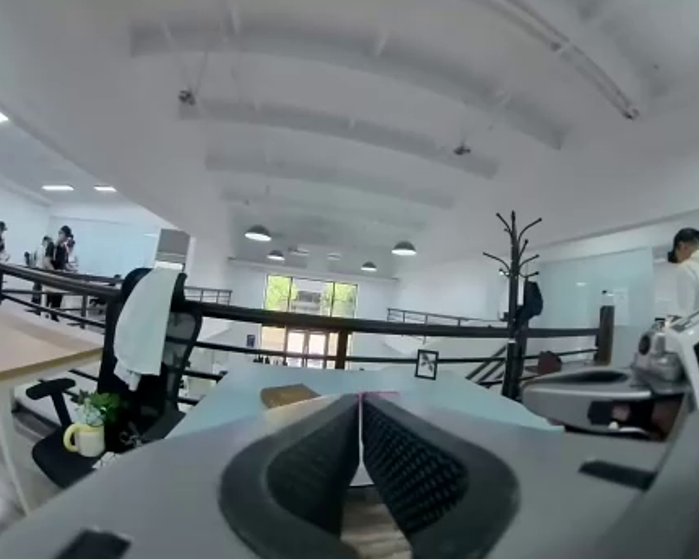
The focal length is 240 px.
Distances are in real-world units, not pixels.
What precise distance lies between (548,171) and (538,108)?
4.318 ft

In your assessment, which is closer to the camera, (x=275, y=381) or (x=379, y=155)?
(x=275, y=381)

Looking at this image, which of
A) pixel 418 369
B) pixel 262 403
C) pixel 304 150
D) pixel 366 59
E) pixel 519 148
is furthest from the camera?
pixel 304 150

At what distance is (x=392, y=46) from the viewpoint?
194.7 centimetres

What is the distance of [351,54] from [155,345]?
3.058 meters

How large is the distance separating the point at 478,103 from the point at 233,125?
371.1 cm

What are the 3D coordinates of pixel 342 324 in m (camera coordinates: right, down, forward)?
(-0.042, 0.256, 1.383)

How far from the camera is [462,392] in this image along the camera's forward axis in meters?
1.014

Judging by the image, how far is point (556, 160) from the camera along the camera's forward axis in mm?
2939

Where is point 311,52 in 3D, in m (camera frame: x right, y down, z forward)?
(-0.417, -2.387, 1.988)

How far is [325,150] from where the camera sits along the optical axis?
402.1 centimetres

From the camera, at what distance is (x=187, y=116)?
3.067m

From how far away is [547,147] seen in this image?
9.349 ft

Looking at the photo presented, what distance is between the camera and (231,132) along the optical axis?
3.597 metres

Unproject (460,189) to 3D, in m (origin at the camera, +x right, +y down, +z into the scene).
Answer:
(2.304, -1.865, 4.602)

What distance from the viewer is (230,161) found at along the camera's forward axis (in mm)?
4434

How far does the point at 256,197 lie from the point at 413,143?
3.930 metres

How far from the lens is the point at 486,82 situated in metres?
2.136

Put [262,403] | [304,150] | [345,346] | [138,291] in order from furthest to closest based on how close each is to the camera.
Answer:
[304,150]
[345,346]
[138,291]
[262,403]

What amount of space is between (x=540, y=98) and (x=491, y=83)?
688 millimetres

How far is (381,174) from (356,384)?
14.328 ft

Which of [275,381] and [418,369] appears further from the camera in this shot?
[418,369]

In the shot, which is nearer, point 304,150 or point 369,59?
point 369,59
